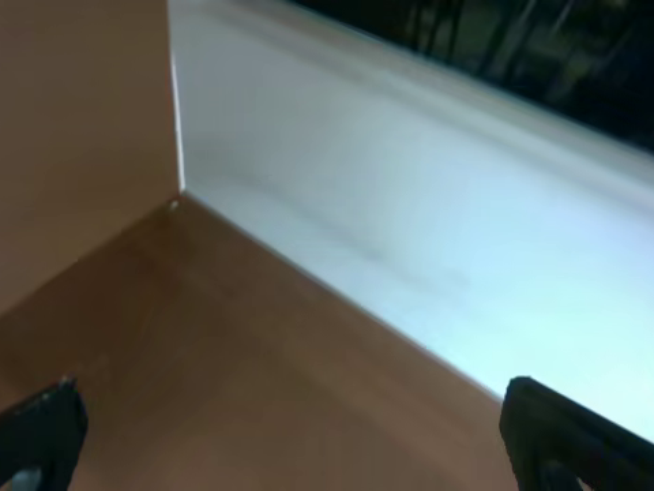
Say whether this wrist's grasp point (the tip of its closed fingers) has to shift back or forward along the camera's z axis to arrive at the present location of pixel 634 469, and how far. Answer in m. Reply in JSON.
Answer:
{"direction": "back", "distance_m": 0.032}

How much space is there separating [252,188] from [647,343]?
1.866 feet

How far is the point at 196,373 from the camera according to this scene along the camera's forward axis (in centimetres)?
62.3

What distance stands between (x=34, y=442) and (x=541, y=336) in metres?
0.597

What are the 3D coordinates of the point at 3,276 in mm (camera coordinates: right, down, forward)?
(-470, 44, 606)

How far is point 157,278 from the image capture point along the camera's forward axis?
28.16 inches

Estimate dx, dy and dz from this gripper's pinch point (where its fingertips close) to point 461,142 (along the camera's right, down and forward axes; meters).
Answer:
(0.153, -0.147, 0.399)

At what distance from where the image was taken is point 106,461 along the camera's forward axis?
1.723 feet

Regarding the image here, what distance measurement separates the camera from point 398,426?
0.624 meters

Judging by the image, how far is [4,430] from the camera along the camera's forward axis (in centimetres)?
6.7

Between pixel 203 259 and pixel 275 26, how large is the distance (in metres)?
0.394

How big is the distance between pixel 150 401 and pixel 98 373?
0.286 ft

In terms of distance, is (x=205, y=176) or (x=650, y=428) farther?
(x=205, y=176)

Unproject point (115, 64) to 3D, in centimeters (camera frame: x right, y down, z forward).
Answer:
(-30.4, -25.9, 61.1)

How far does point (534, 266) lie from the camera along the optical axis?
524 mm

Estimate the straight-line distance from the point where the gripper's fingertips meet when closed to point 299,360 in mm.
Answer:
587

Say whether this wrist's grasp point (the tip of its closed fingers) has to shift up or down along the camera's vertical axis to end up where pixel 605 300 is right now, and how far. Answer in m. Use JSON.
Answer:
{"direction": "down", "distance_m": 0.026}

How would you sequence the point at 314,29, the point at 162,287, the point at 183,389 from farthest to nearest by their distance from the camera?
the point at 162,287
the point at 183,389
the point at 314,29

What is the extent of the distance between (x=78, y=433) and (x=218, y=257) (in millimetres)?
691

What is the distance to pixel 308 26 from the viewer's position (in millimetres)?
529

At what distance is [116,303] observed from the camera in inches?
26.50

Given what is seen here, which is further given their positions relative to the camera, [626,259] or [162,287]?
[162,287]

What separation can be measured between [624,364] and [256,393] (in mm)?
456

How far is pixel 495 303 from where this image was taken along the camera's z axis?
1.919 feet

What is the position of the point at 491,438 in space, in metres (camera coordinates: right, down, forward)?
(0.230, 0.271, 0.635)

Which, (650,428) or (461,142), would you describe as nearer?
(461,142)

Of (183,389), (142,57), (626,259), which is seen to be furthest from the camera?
(142,57)
